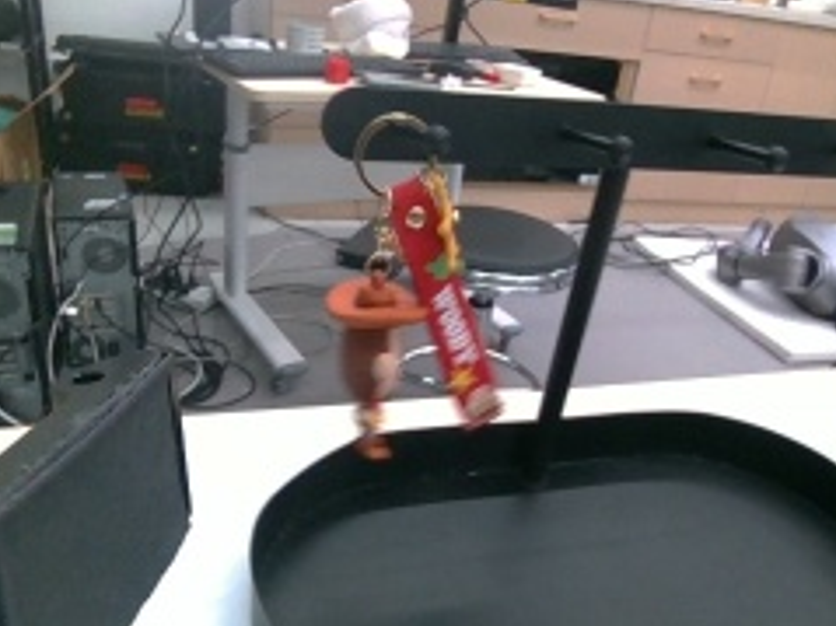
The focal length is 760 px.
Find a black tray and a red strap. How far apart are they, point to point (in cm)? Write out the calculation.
Black tray: pixel (638, 592), depth ≈ 32.9 cm
Red strap: pixel (421, 215), depth ≈ 27.3 cm
Offset in the image plane ≈ 18.0 cm
Depth offset = 32.9 - 27.3 = 5.6 cm
Total distance = √(offset in the image plane² + depth offset²) = √(18.0² + 5.6²) = 18.9 cm
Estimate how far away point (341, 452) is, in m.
0.344
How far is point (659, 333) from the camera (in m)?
2.156
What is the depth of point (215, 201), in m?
2.728
